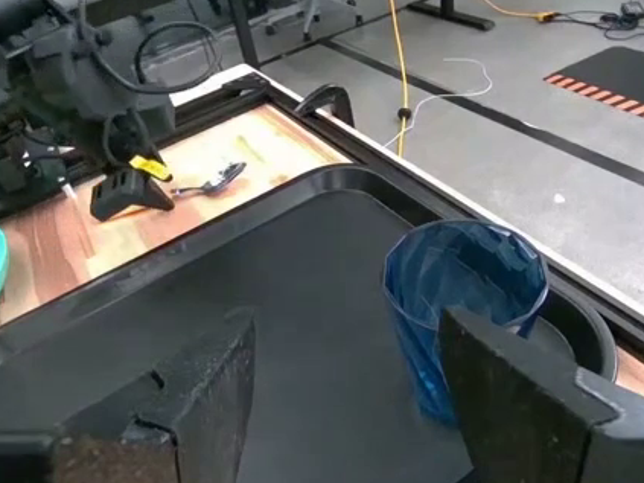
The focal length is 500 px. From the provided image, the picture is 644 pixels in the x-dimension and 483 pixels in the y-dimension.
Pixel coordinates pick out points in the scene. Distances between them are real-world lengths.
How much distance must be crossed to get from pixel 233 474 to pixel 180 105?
29.38 inches

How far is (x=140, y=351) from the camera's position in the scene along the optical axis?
417 millimetres

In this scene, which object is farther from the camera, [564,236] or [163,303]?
[564,236]

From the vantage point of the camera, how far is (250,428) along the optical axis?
1.145 ft

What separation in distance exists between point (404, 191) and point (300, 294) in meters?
0.151

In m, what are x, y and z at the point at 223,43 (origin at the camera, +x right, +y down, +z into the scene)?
(-0.699, -1.394, 3.445)

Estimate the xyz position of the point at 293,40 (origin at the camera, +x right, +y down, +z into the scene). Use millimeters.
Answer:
(-198, -1356, 3319)

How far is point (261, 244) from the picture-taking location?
496 mm

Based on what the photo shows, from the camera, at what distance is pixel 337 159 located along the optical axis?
1.957 ft

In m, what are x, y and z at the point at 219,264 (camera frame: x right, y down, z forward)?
(-0.101, 0.022, 0.484)

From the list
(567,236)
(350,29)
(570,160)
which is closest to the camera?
(567,236)

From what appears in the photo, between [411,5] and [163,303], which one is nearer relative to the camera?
[163,303]

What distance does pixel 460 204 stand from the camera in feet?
1.529

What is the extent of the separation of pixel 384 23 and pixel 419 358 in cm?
337.4

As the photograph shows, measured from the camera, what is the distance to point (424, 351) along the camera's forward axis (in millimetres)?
283

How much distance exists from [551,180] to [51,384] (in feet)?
5.773

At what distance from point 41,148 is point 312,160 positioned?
14.84 inches

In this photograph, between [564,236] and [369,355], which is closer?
[369,355]

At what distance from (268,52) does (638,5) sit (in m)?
2.144

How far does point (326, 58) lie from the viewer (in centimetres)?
300.7

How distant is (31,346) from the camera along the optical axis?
1.440 ft

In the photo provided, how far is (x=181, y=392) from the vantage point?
6.5cm

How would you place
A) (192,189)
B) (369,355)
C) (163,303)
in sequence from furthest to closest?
1. (192,189)
2. (163,303)
3. (369,355)
